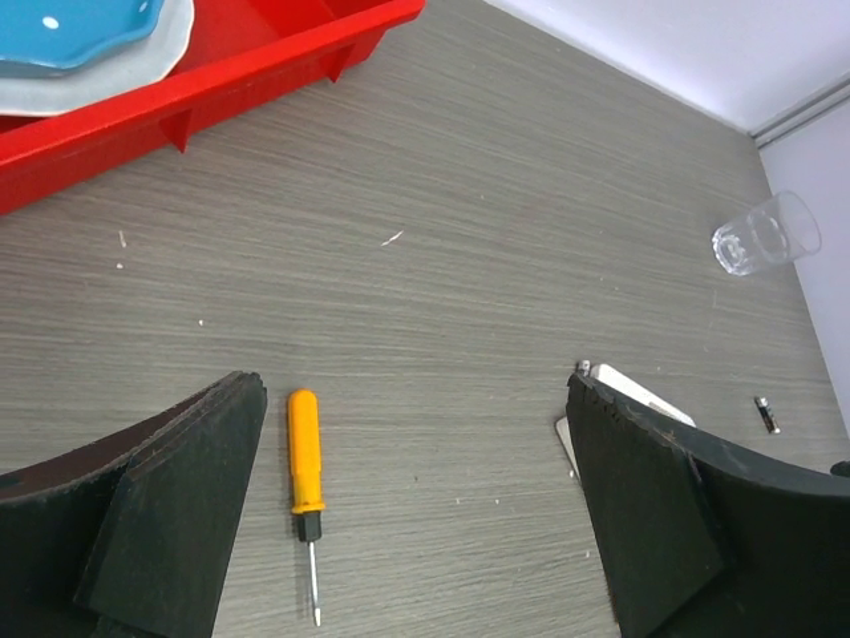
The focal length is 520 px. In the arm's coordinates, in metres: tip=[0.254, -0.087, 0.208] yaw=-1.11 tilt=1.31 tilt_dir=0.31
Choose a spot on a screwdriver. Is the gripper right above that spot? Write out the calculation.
Screwdriver: pixel (306, 445)
Spot straight below the gripper: (256, 464)
Error right in the image ≈ 0.025 m
Error up in the image ≈ 0.010 m
Image right, in the arm's axes = (cos(yaw), sin(yaw)) = (cos(-1.11), sin(-1.11)) = (0.445, -0.896)
Image up, in the arm's axes = (-sin(yaw), cos(yaw)) = (0.896, 0.445)
Move = error right · image right + error up · image up = 0.025 · (0.445, -0.896) + 0.010 · (0.896, 0.445) = (0.020, -0.018) m
New position = tip + move = (0.254, -0.087) + (0.020, -0.018) = (0.274, -0.105) m
Distance to move = √(0.020² + (-0.018)²) = 0.027 m
Lined up (within 0.02 m)? 0.027 ≥ 0.02, so no
